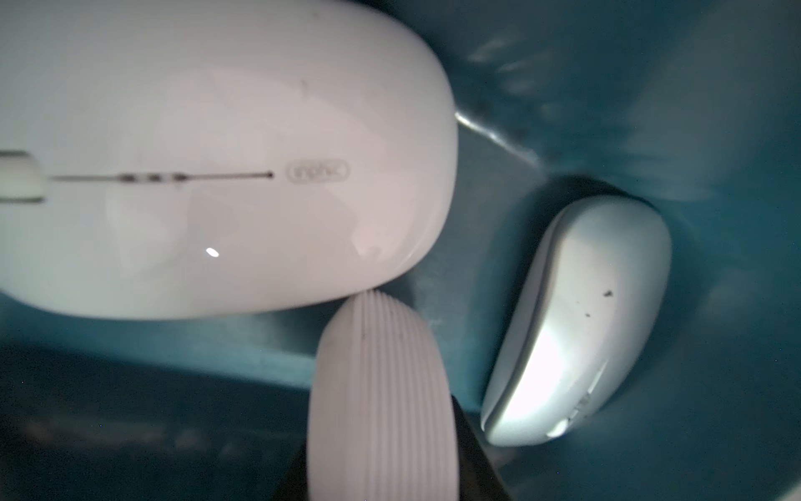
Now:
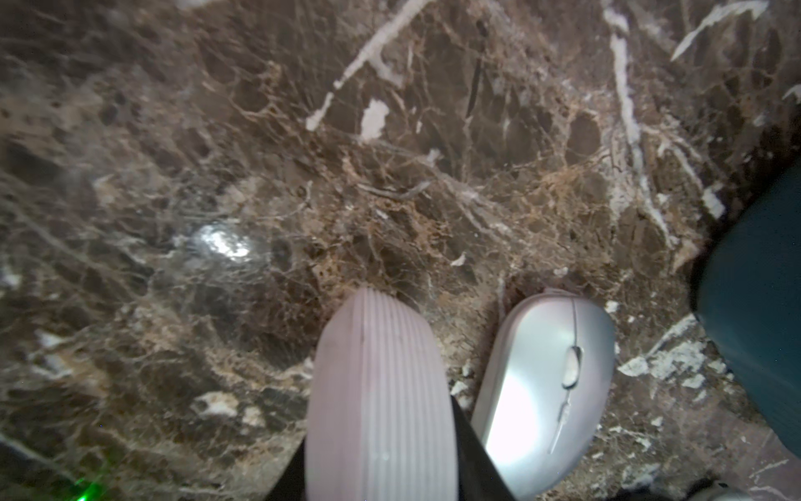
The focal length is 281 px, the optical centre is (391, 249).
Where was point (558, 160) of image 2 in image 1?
out of view
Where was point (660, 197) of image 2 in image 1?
out of view
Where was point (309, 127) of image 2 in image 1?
out of view
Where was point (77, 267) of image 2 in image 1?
out of view
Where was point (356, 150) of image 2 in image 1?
out of view
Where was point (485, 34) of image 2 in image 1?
out of view
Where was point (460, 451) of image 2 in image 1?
on the gripper
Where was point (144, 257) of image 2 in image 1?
out of view
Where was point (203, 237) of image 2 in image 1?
out of view
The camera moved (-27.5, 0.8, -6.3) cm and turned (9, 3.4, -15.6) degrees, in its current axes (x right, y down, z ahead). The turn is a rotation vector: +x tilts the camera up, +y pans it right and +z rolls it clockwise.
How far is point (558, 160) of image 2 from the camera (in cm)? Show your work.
Same point in image 1: out of view, so can't triangulate
Depth by eye ≈ 10.8 cm
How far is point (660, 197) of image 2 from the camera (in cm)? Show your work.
Same point in image 1: out of view, so can't triangulate
Depth by eye ≈ 12.2 cm
